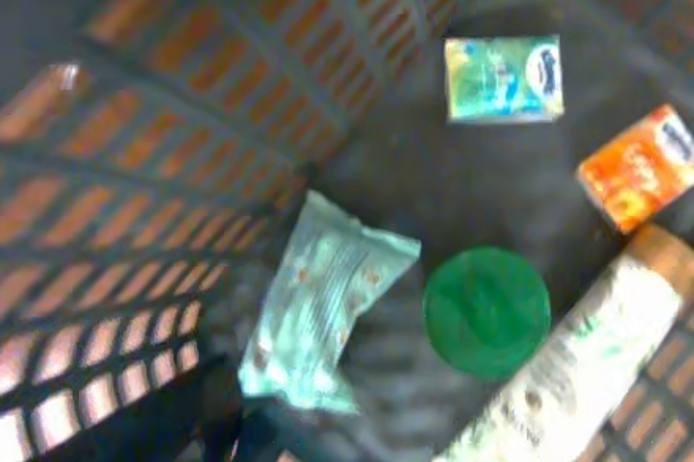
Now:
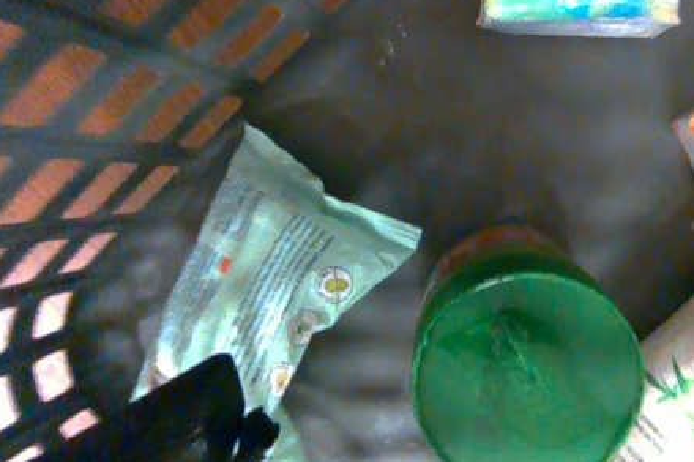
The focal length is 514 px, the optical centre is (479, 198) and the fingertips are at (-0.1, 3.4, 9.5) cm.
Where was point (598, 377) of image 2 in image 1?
[524, 305]
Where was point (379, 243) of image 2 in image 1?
[396, 254]
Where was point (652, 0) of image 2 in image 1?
[546, 101]
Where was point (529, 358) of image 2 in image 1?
[485, 297]
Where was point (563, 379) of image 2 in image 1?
[505, 308]
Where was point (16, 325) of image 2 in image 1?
[175, 322]
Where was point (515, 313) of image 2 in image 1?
[476, 276]
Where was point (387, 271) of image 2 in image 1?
[402, 270]
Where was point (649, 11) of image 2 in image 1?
[545, 107]
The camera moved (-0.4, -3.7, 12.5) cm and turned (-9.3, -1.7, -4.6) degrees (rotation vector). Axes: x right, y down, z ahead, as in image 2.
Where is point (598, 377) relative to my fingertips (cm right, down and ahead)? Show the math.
Same point in image 1: (524, 305)
Lens distortion: small
Corrected for the turn = (524, 305) rotated by (9.3, 1.7, 4.6) degrees = (533, 224)
Disparity in y = 224 - 377 = -153 px
Pixels from centre = 224 - 198 = 26 px
Depth = (focal length * move down - pixels from centre * move ahead) / disparity = (514 * (-3.7) - 26 * 12.5) / (-153) = (-1901.8 - 325) / (-153) = -2226.8 / (-153) = 14.6 cm
Right of the camera = (x - centre x) * depth / focal length = (598 - 479) * 14.6 / 514 = 3.4 cm
Down from the camera = (y - centre y) * depth / focal length = (377 - 198) * 14.6 / 514 = 5.1 cm
Offset = (right, down, depth) - fingertips = (3.4, 5.1, 14.6) - (-0.1, 3.4, 9.5) = (3.5, 1.7, 5.1) cm
Would closing now pinch that exact spot? no
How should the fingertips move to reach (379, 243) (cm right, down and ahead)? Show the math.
Same point in image 1: (396, 254)
Lens distortion: small
Corrected for the turn = (396, 254) rotated by (9.3, 1.7, 4.6) degrees = (411, 164)
Disparity in y = 164 - 243 = -79 px
Pixels from centre = 164 - 198 = -34 px
Depth = (focal length * move down - pixels from centre * move ahead) / disparity = (514 * (-3.7) - (-34) * 12.5) / (-79) = (-1901.8 - (-425)) / (-79) = -1476.8 / (-79) = 18.7 cm
Right of the camera = (x - centre x) * depth / focal length = (379 - 479) * 18.7 / 514 = -3.6 cm
Down from the camera = (y - centre y) * depth / focal length = (243 - 198) * 18.7 / 514 = 1.6 cm
Offset = (right, down, depth) - fingertips = (-3.6, 1.6, 18.7) - (-0.1, 3.4, 9.5) = (-3.5, -1.8, 9.2) cm
Would closing now pinch that exact spot? no
